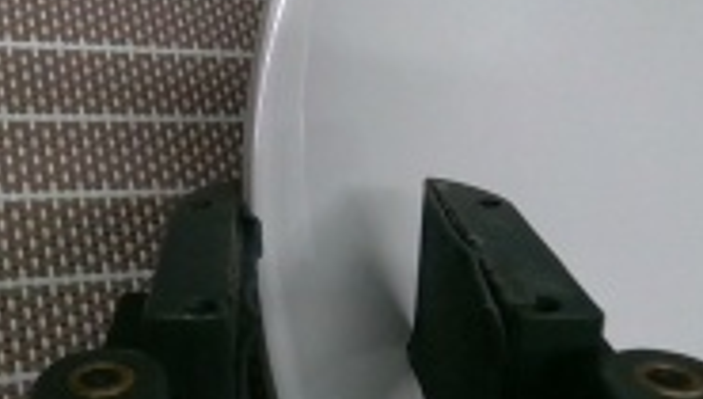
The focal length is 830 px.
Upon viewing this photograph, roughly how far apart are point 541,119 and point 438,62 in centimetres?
2.6

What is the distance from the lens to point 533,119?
0.499 feet

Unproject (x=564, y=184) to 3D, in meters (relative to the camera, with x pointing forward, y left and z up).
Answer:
(0.151, -0.037, 0.003)

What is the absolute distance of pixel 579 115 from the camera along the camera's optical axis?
0.529 feet

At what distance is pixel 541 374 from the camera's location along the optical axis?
0.241ft

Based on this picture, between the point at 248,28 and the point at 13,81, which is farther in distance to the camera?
the point at 248,28

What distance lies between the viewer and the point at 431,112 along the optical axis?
0.133 meters

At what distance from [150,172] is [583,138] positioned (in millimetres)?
82

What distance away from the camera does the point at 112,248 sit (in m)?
0.115

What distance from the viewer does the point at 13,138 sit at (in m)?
0.115

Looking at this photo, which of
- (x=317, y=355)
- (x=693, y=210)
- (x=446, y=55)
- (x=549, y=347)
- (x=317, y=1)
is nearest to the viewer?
(x=549, y=347)

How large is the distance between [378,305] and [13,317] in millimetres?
48

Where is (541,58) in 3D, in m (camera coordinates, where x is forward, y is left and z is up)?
(0.159, -0.035, 0.026)

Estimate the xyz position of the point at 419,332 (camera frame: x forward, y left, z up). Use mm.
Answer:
(99, -8, -16)

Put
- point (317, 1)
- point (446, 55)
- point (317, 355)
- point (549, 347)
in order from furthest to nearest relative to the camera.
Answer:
1. point (446, 55)
2. point (317, 1)
3. point (317, 355)
4. point (549, 347)

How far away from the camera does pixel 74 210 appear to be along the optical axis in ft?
0.377

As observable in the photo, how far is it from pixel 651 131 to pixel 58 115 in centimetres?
11.5

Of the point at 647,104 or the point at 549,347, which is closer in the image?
the point at 549,347

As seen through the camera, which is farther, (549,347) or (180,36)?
(180,36)

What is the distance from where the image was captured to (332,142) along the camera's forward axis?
0.369ft

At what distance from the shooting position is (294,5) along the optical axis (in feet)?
0.363

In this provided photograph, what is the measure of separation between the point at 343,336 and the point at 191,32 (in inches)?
2.56
